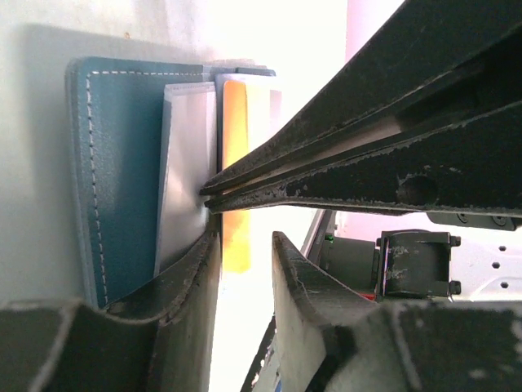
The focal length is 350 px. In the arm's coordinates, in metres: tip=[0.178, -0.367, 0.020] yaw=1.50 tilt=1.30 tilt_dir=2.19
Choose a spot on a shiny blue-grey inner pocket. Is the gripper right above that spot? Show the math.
Shiny blue-grey inner pocket: pixel (184, 163)
Going straight down, the gripper lands at: (233, 237)
Error right in the picture ≈ -0.033 m
Error up in the picture ≈ 0.036 m
Picture right, in the arm's axes = (cos(yaw), sin(yaw)) = (cos(1.50), sin(1.50)) = (0.071, 0.997)
Picture up, in the arm's axes = (-sin(yaw), cos(yaw)) = (-0.997, 0.071)
Move = error right × picture right + error up × picture up = -0.033 × (0.071, 0.997) + 0.036 × (-0.997, 0.071) = (-0.038, -0.030) m
Target = tip + move = (0.178, -0.367) + (-0.038, -0.030) = (0.140, -0.397) m
Length of the move = √((-0.038)² + (-0.030)²) = 0.048 m
Lined up (within 0.02 m)? 0.048 ≥ 0.02, so no
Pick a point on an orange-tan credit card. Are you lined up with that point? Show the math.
Orange-tan credit card: pixel (235, 147)
Going straight down, the gripper lands at: (233, 237)
Error right in the picture ≈ 0.001 m
Error up in the picture ≈ 0.039 m
Picture right, in the arm's axes = (cos(yaw), sin(yaw)) = (cos(1.50), sin(1.50)) = (0.071, 0.997)
Picture up, in the arm's axes = (-sin(yaw), cos(yaw)) = (-0.997, 0.071)
Move = error right × picture right + error up × picture up = 0.001 × (0.071, 0.997) + 0.039 × (-0.997, 0.071) = (-0.039, 0.004) m
Target = tip + move = (0.178, -0.367) + (-0.039, 0.004) = (0.139, -0.363) m
Length of the move = √((-0.039)² + 0.004²) = 0.039 m
Lined up (within 0.02 m)? 0.039 ≥ 0.02, so no
